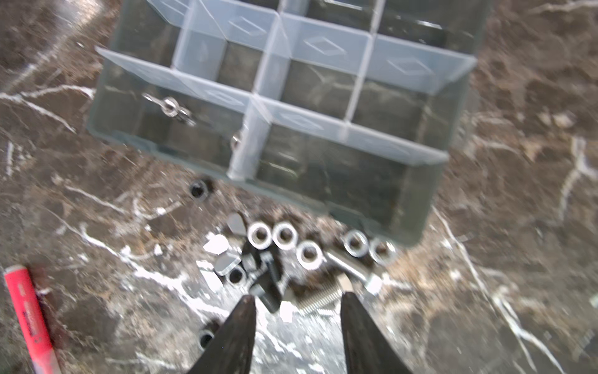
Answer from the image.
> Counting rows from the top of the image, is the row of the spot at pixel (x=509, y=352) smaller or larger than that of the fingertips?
larger
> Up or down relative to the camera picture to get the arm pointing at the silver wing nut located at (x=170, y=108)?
up
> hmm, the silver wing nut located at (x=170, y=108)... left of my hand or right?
left
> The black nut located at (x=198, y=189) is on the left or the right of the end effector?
left
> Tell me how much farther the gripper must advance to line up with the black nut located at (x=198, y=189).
around 133 millimeters
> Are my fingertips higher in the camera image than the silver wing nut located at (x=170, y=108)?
no
